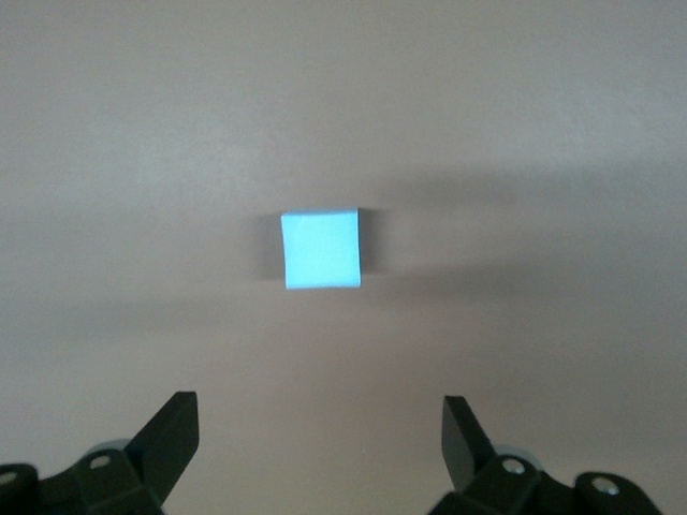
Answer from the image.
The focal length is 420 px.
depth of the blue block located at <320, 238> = 32.4 cm.
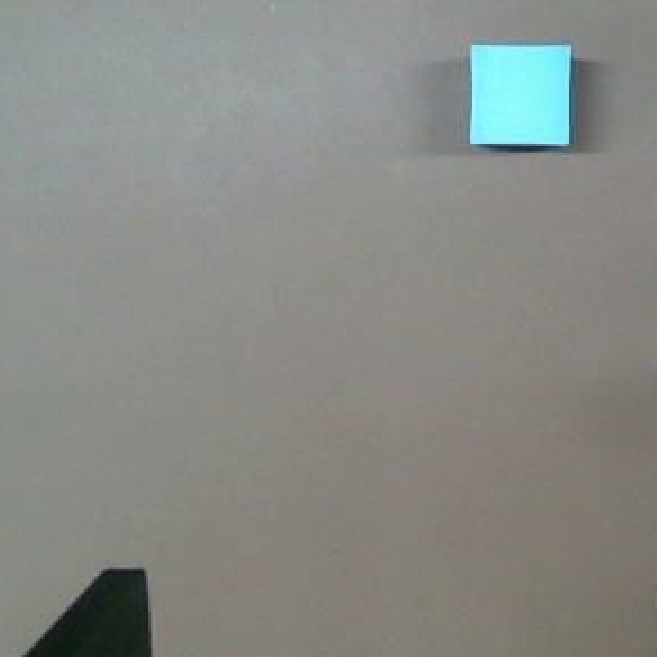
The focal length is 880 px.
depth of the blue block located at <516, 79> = 53.0 cm.
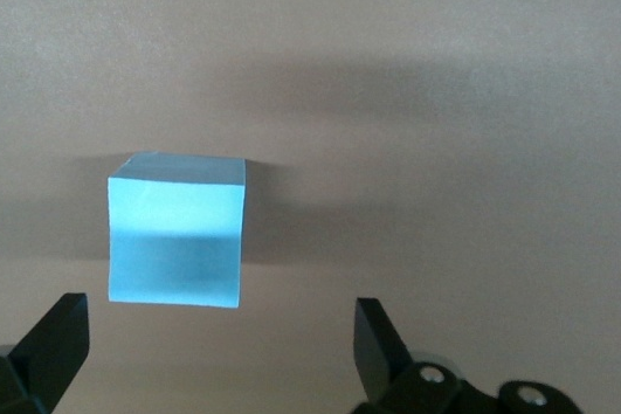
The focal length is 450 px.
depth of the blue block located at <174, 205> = 19.4 cm.
